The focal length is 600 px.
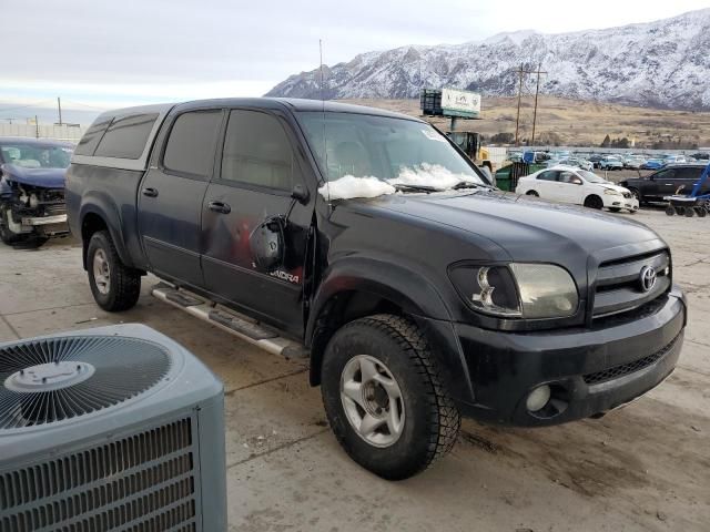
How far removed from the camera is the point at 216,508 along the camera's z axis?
1.52m

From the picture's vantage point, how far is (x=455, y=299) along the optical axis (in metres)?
2.52

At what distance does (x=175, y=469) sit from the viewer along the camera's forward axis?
142cm

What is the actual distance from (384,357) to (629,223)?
5.28 feet

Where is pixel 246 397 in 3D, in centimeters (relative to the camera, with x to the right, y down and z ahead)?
(-70, 85, 388)

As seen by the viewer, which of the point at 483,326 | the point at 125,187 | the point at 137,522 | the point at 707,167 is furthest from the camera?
the point at 707,167

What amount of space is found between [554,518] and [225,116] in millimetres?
3100

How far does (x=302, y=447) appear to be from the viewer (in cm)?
326

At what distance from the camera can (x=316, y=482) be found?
293 centimetres

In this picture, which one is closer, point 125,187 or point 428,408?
point 428,408

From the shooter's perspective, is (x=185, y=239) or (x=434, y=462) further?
(x=185, y=239)

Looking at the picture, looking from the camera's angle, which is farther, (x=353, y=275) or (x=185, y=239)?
(x=185, y=239)

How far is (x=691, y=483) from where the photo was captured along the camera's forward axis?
120 inches

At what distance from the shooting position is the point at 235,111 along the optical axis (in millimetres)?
4000

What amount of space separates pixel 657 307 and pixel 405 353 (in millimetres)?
1339

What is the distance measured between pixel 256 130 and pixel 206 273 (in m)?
1.01

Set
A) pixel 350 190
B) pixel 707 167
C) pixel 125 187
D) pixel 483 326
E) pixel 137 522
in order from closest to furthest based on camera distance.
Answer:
pixel 137 522, pixel 483 326, pixel 350 190, pixel 125 187, pixel 707 167

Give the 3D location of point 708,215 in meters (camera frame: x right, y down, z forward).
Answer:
(11.24, -1.61, 19.14)

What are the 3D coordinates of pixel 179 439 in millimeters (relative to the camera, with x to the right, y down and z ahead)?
(-414, 409, 1417)

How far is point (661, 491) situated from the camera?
2.96 m

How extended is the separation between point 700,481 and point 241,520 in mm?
2300

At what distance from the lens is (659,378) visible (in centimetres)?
289

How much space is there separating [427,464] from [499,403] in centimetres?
51
